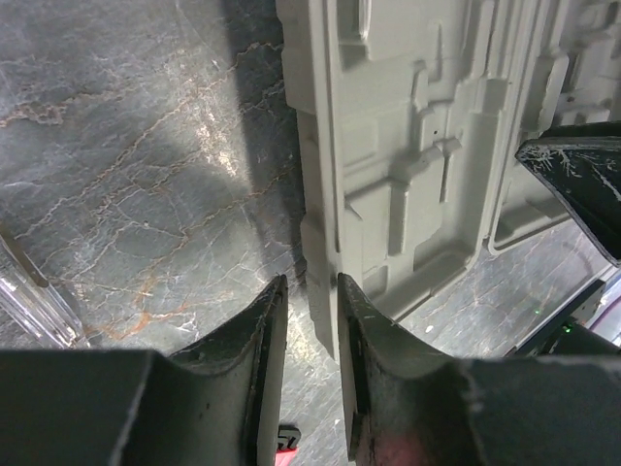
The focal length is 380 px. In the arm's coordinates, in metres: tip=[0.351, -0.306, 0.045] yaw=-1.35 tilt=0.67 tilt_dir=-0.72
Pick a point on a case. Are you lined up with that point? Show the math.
Case: pixel (417, 96)
Going straight down, the gripper lands at: (272, 248)
Error right in the picture ≈ 0.066 m
Error up in the picture ≈ 0.063 m
Picture right, in the arm's axes = (cos(yaw), sin(yaw)) = (cos(-1.35), sin(-1.35)) = (0.219, -0.976)
Picture up, in the arm's axes = (-sin(yaw), cos(yaw)) = (0.976, 0.219)
Move = error right × picture right + error up × picture up = 0.066 × (0.219, -0.976) + 0.063 × (0.976, 0.219) = (0.076, -0.051) m
Target = tip + move = (0.351, -0.306) + (0.076, -0.051) = (0.427, -0.357) m
Distance to move = √(0.076² + (-0.051)²) = 0.092 m
Lined up (within 0.02 m)? 0.092 ≥ 0.02, so no
